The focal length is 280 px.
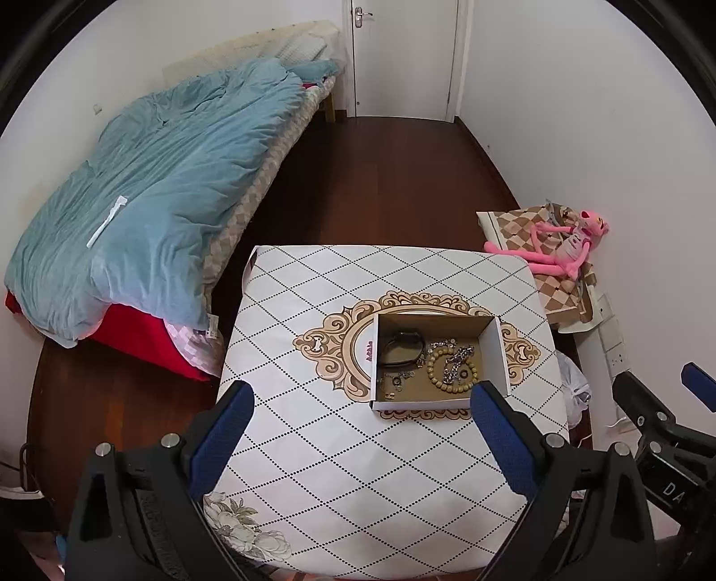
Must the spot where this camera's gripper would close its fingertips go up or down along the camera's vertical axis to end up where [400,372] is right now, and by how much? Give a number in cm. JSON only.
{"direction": "down", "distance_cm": 6.7}

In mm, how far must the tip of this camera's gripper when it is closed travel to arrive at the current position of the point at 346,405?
268

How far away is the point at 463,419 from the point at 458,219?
43.82 inches

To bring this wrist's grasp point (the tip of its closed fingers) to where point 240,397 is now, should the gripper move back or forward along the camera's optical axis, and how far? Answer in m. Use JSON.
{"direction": "back", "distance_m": 0.031}

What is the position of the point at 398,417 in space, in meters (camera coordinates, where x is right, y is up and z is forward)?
(0.054, -0.161, 0.363)

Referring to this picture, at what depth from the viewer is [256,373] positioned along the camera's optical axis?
39.8 cm

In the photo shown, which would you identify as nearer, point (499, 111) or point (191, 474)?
point (191, 474)

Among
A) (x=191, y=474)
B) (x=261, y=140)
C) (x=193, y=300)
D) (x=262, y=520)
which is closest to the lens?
(x=191, y=474)

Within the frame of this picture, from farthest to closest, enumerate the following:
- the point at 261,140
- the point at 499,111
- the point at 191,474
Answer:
the point at 499,111, the point at 261,140, the point at 191,474

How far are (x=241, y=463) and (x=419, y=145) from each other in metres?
2.010

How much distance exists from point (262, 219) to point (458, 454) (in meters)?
1.277

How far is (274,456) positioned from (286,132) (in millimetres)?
1059

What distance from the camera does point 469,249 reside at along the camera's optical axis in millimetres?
1140

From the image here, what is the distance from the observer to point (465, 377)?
0.386 metres

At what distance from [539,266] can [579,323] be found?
0.239 metres

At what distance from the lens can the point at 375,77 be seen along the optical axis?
5.455 ft

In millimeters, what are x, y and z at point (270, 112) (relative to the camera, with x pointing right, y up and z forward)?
(-311, 663, 743)

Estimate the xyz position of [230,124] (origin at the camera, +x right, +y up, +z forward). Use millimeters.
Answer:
(-415, 574, 664)

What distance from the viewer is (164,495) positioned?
42 mm

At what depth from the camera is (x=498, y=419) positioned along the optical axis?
3.36 inches

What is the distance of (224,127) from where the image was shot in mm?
648

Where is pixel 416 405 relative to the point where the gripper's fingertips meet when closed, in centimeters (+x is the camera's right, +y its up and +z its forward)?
(7.1, -9.2, 19.3)

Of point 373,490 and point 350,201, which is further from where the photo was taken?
point 350,201

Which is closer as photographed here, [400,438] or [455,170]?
[400,438]

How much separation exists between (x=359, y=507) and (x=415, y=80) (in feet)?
8.333

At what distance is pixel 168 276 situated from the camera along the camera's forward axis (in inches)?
15.37

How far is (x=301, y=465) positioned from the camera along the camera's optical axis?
0.327 meters
